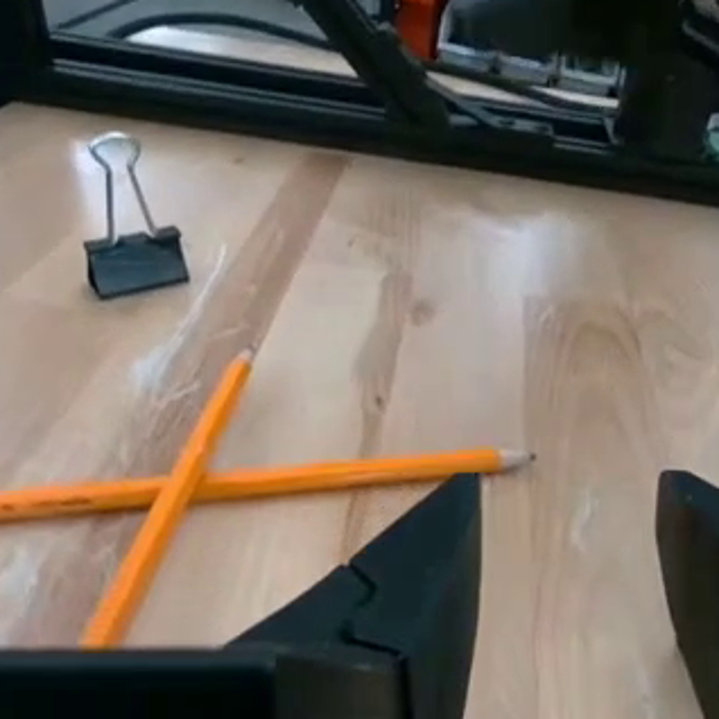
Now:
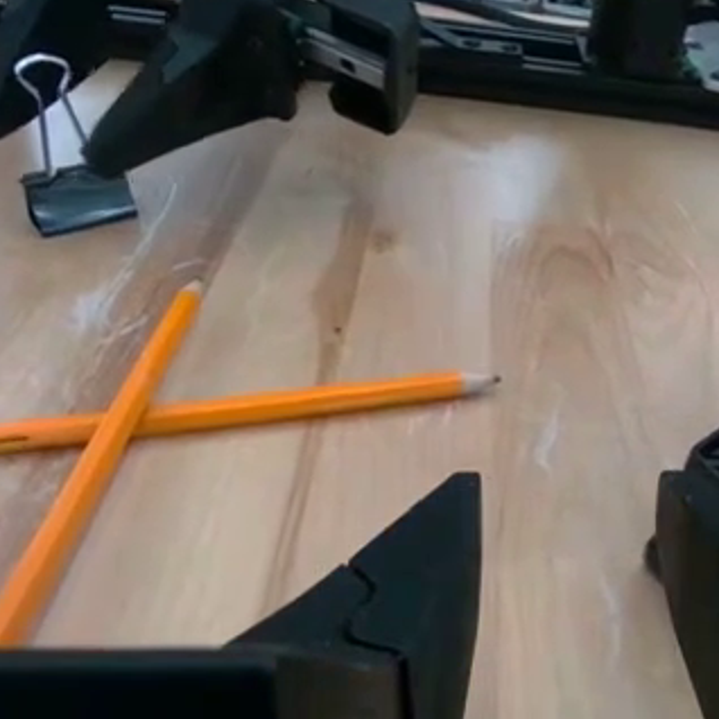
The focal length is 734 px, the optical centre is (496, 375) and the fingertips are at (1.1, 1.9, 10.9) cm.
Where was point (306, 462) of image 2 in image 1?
[352, 533]
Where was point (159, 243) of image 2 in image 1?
[209, 308]
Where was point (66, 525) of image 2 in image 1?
[131, 588]
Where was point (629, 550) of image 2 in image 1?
[662, 634]
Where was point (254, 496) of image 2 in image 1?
[303, 566]
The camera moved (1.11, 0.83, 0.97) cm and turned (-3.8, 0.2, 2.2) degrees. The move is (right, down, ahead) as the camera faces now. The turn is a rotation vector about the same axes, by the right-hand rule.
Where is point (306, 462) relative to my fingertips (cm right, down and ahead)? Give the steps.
Match in image 1: (352, 533)
Lens distortion: small
Corrected for the turn = (352, 533) rotated by (3.8, -0.2, -2.2) degrees = (356, 488)
Shift in x = 356 - 306 = 50 px
Pixels from centre = 356 - 496 = -140 px
Depth = (focal length * move right - pixels from centre * move ahead) / shift = (734 * 1.11 - (-140) * 0.97) / 50 = (814.74 - (-135.8)) / 50 = 950.54 / 50 = 19.0 cm
Right of the camera = (x - centre x) * depth / focal length = (306 - 496) * 19.0 / 734 = -4.9 cm
Down from the camera = (y - centre y) * depth / focal length = (462 - 375) * 19.0 / 734 = 2.3 cm
From the fingertips = (right, down, depth) - fingertips = (-4.9, 2.3, 19.0) - (1.1, 1.9, 10.9) = (-6.0, 0.4, 8.1) cm
Would the fingertips close on that exact spot? no
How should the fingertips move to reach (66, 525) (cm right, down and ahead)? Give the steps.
Match in image 1: (131, 588)
Lens distortion: small
Corrected for the turn = (131, 588) rotated by (3.8, -0.2, -2.2) degrees = (142, 550)
Shift in x = 142 - 66 = 76 px
Pixels from centre = 142 - 496 = -354 px
Depth = (focal length * move right - pixels from centre * move ahead) / shift = (734 * 1.11 - (-354) * 0.97) / 76 = (814.74 - (-343.38)) / 76 = 1158.12 / 76 = 15.2 cm
Right of the camera ~ -9.0 cm
Down from the camera ~ 3.2 cm
From the fingertips = (right, down, depth) - fingertips = (-9.0, 3.2, 15.2) - (1.1, 1.9, 10.9) = (-10.1, 1.3, 4.3) cm
Would the fingertips close on that exact spot? no
